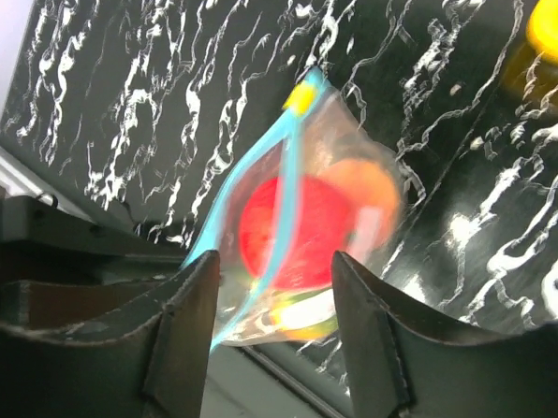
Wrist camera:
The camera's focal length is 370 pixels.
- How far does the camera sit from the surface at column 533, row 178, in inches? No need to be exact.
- 11 in
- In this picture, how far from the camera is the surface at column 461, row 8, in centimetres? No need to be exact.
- 30 cm
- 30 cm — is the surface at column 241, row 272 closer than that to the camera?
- yes
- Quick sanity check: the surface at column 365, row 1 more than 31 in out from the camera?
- no
